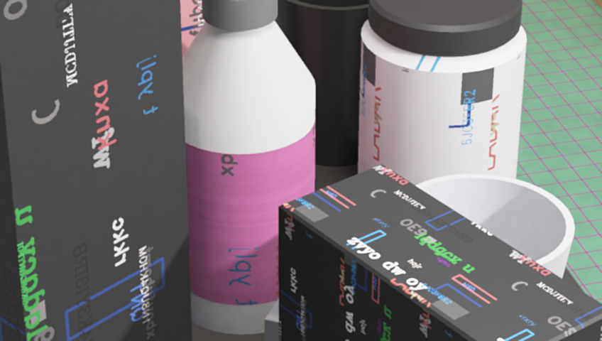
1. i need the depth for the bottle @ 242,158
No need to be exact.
28 in
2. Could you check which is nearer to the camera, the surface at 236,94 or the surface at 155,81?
the surface at 155,81
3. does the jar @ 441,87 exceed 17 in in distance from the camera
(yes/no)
yes
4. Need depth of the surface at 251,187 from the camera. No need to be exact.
28 in
